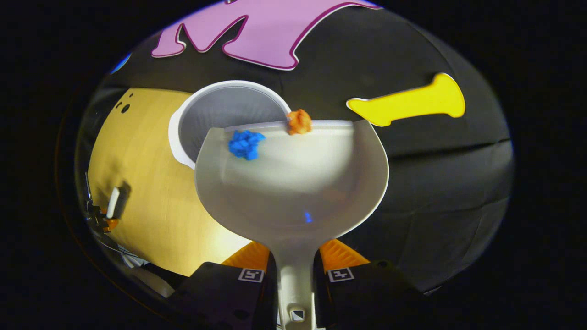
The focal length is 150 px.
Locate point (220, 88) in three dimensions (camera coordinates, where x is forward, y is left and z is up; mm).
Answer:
(225, 148, 182)

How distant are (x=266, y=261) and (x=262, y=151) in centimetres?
14.1

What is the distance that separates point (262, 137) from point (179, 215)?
410 mm

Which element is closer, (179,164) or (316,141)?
(316,141)

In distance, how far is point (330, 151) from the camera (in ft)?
0.59

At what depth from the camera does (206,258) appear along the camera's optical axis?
13.04 inches

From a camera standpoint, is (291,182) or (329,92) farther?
(329,92)

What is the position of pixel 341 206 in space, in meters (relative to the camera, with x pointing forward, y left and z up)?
(0.156, -0.054, -0.049)

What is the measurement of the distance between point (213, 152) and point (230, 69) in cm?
22.5

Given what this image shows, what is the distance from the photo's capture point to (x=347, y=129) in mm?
183

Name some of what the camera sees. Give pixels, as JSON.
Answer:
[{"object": "white bin", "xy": [220, 115]}]

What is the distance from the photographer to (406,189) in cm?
57.1

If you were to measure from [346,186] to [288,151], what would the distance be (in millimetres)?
85

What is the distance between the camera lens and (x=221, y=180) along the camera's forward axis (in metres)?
0.17

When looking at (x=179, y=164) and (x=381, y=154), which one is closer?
(x=381, y=154)

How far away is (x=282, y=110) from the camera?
298mm

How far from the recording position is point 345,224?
12.6 cm

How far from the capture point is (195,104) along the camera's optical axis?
20.1cm
